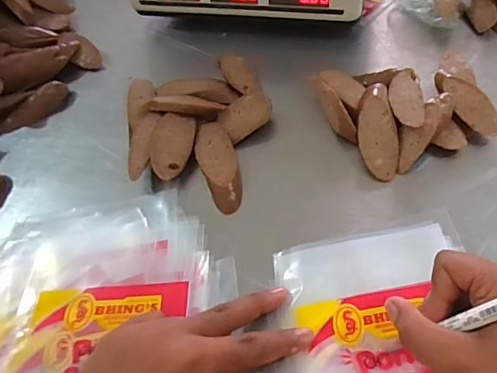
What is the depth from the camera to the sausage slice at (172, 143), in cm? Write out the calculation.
Edges: (178, 114), (163, 181)
True span across the line of sight ~ 7.1 cm
Span in pixels = sqrt((178 - 163)**2 + (181 - 114)**2) = 69 px
Focal length ~ 450 px
Depth = focal length * true span / span in pixels = 450 * 7.1 / 69 = 46.3 cm
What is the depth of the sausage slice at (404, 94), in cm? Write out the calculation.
Edges: (400, 70), (413, 128)
True span across the line of sight ~ 6.4 cm
Span in pixels = sqrt((413 - 400)**2 + (128 - 70)**2) = 59 px
Depth = focal length * true span / span in pixels = 450 * 6.4 / 59 = 48.8 cm
